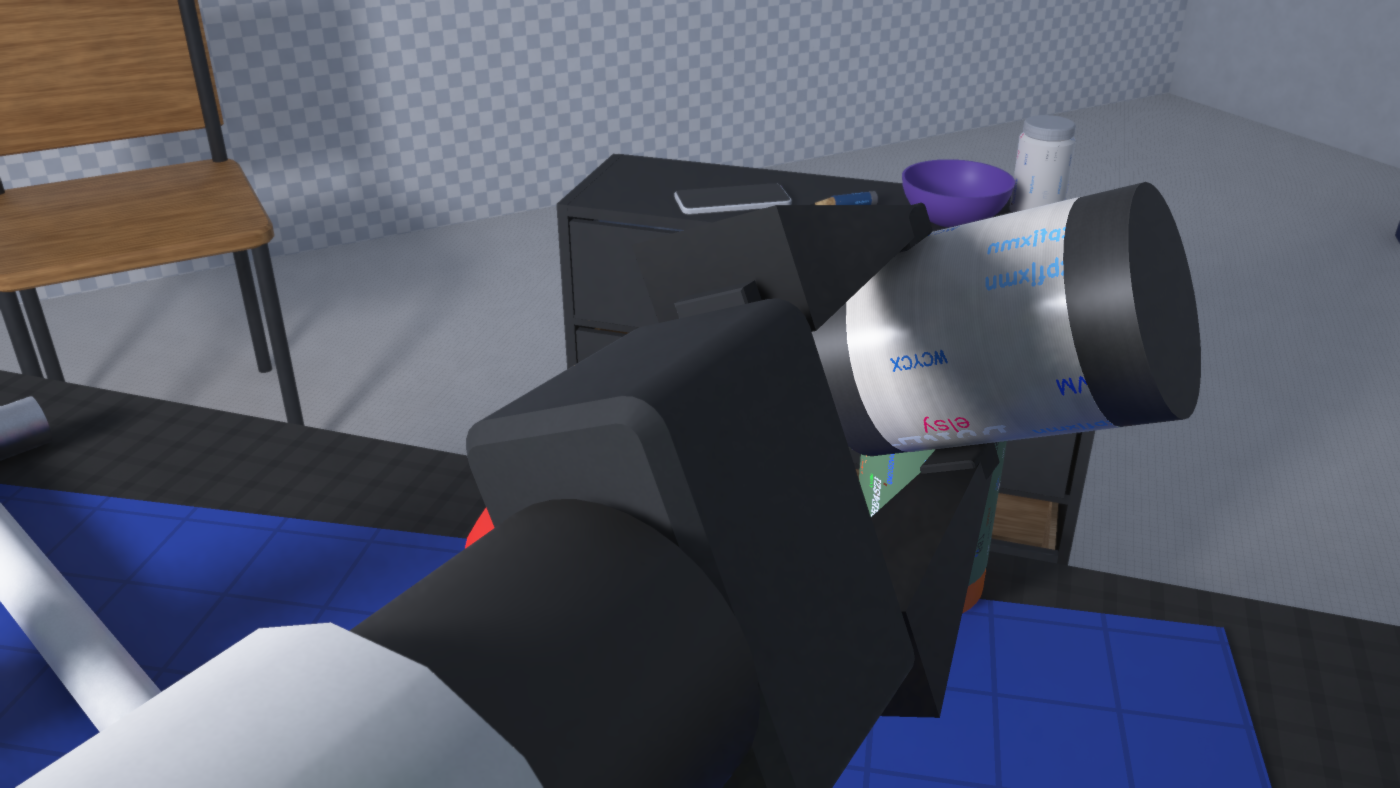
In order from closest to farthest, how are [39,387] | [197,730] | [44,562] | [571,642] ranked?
[197,730] < [571,642] < [44,562] < [39,387]

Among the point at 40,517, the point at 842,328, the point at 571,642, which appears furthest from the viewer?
the point at 40,517

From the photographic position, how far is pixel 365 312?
2699mm

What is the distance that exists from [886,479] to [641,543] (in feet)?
1.05

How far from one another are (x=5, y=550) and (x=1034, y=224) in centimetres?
46.2

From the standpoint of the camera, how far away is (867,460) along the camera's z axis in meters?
0.49

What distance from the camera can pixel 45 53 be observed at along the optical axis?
2017mm

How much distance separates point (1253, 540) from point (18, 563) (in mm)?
1913

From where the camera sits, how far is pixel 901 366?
0.971 ft

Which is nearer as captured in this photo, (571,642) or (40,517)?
(571,642)

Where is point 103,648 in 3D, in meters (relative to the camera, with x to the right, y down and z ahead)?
(-0.235, 0.100, 0.460)

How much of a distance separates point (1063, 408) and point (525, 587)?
0.16 meters

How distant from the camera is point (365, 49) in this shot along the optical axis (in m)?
2.84

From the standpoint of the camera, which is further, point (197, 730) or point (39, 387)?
point (39, 387)

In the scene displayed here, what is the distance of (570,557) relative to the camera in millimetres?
172

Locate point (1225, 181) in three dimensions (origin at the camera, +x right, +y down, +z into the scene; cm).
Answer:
(155.3, -62.8, 344.9)

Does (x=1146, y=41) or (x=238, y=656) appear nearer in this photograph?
(x=238, y=656)

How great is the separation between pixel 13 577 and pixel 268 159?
2558 mm

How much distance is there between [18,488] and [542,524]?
52.8 centimetres

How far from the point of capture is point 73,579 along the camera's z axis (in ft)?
1.76

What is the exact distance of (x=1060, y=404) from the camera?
281 millimetres

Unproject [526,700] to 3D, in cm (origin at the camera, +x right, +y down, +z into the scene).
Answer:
(-2.2, 3.9, 15.0)

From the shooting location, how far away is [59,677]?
462 mm
